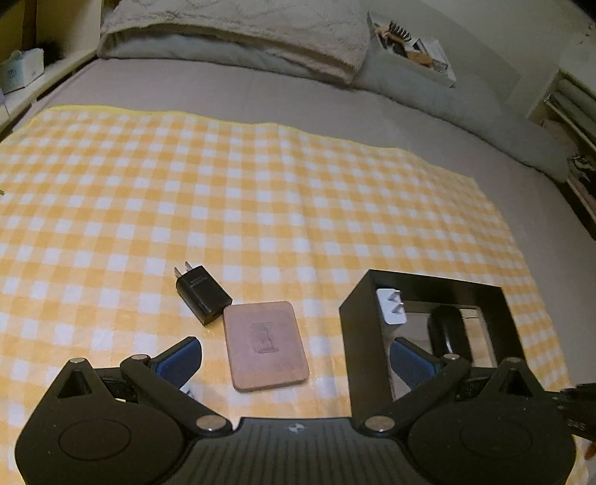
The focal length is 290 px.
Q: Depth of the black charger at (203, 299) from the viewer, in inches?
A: The camera is 9.0 inches from the black charger at (203, 299).
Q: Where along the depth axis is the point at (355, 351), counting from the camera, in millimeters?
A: Maybe 233 millimeters.
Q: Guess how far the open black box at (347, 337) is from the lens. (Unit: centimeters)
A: The depth is 25.4 centimeters.
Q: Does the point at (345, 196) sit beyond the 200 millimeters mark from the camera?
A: yes
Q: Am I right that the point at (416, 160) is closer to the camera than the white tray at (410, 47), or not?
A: yes
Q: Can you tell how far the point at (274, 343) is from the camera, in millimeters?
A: The camera is 228 millimeters from the point at (274, 343).
